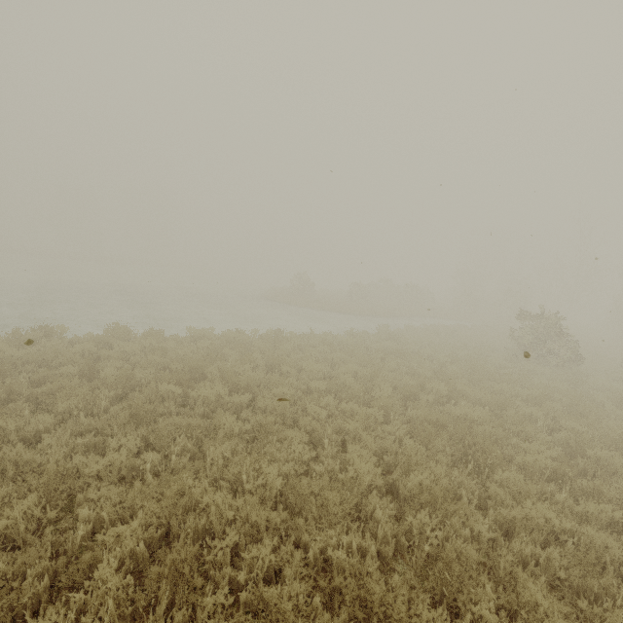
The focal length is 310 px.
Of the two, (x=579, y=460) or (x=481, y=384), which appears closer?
(x=579, y=460)

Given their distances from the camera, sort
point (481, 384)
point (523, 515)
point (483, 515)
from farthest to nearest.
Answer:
point (481, 384) > point (483, 515) > point (523, 515)

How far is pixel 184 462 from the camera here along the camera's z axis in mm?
5238

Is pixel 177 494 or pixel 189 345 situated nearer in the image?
pixel 177 494

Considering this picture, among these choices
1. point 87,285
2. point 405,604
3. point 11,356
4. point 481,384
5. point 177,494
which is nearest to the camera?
point 405,604

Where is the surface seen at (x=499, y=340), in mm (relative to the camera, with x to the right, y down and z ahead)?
(11839, 1805, 19578)

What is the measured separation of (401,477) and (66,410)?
6.65 metres

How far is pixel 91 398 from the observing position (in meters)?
6.64

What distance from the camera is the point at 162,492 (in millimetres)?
4441

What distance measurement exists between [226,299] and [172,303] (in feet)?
17.9

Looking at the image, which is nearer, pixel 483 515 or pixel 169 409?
pixel 483 515

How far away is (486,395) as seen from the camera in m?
9.24

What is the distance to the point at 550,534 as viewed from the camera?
4680 millimetres

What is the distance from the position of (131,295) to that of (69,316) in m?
8.22

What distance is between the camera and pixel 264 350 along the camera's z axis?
12094mm

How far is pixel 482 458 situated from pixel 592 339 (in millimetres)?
27907

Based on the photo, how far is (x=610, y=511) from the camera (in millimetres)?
4848

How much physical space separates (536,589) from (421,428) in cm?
322

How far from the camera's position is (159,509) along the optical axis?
382cm

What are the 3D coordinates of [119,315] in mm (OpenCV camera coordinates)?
(-10338, 236, 16750)
